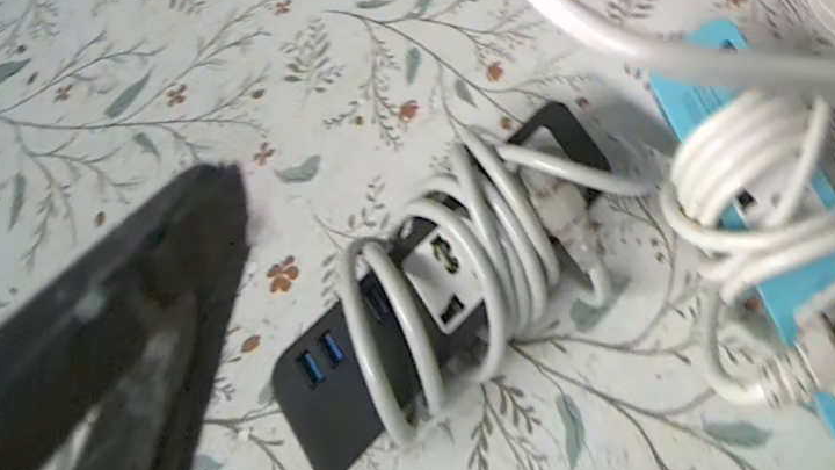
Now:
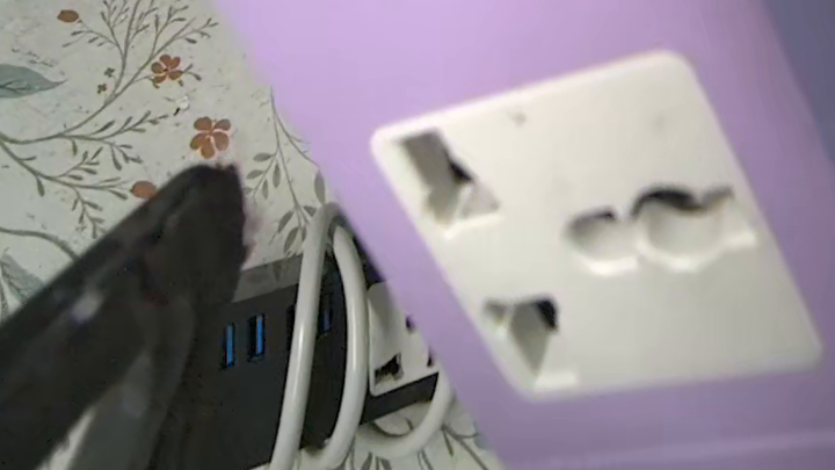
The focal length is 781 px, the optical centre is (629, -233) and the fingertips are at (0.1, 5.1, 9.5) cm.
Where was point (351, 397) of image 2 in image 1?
[421, 355]
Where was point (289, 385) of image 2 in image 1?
[364, 368]
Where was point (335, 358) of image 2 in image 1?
[396, 331]
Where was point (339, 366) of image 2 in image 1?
[401, 334]
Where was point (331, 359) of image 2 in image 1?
[393, 334]
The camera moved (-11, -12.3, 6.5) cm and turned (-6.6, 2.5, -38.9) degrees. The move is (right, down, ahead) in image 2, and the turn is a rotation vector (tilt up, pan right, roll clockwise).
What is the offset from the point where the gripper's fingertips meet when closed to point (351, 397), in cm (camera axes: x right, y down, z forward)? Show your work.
Same point in image 1: (421, 355)
Lens distortion: small
Corrected for the turn = (421, 355) rotated by (6.6, -2.5, 38.9) degrees = (117, -12)
Parallax in y = -12 - 397 = -409 px
Pixels from centre = -12 - (-233) = 221 px
Depth = (focal length × move down - pixels from centre × move ahead) / parallax = (781 × (-12.3) - 221 × 6.5) / (-409) = (-9606.3 - 1436.5) / (-409) = -11042.8 / (-409) = 27.0 cm
Right of the camera ≈ -9.5 cm
Down from the camera ≈ 20.4 cm
Offset = (right, down, depth) - fingertips = (-9.5, 20.4, 27.0) - (0.1, 5.1, 9.5) = (-9.6, 15.3, 17.5) cm
Would the fingertips close on that exact spot? no
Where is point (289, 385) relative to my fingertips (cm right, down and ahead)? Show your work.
Same point in image 1: (364, 368)
Lens distortion: small
Corrected for the turn = (364, 368) rotated by (6.6, -2.5, 38.9) degrees = (64, -36)
Parallax in y = -36 - 385 = -421 px
Pixels from centre = -36 - (-233) = 197 px
Depth = (focal length × move down - pixels from centre × move ahead) / parallax = (781 × (-12.3) - 197 × 6.5) / (-421) = (-9606.3 - 1280.5) / (-421) = -10886.8 / (-421) = 25.9 cm
Right of the camera ≈ -11.3 cm
Down from the camera ≈ 19.2 cm
Offset = (right, down, depth) - fingertips = (-11.3, 19.2, 25.9) - (0.1, 5.1, 9.5) = (-11.4, 14.1, 16.4) cm
Would the fingertips close on that exact spot? no
